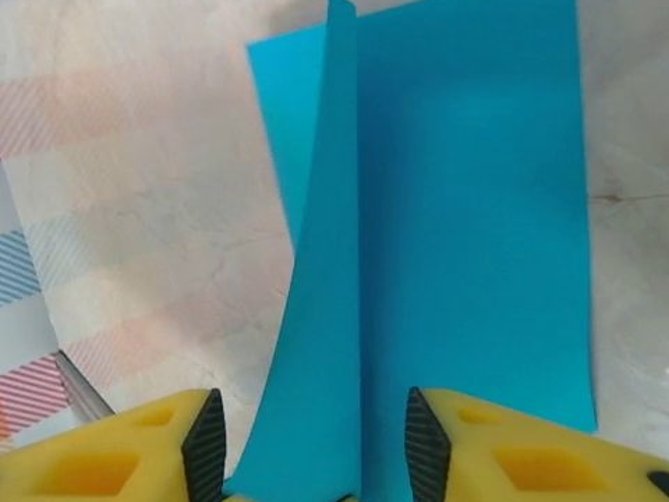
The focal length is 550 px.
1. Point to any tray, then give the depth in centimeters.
I'd need a view that shows the tray, and this one doesn't.
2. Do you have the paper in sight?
yes
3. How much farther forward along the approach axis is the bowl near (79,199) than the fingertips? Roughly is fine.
I can't see the bowl here.
